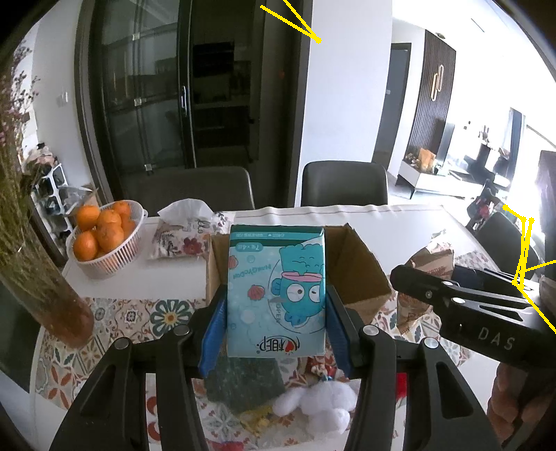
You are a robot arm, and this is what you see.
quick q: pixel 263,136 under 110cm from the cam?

no

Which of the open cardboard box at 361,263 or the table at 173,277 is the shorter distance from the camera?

the open cardboard box

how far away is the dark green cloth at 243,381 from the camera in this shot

25.9cm

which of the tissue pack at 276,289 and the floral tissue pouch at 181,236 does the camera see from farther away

the floral tissue pouch

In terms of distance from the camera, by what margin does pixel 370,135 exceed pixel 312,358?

103.4cm

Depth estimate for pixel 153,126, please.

113.7cm

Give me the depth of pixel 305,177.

66.9cm

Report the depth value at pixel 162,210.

42.1cm

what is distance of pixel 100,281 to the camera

38.3cm

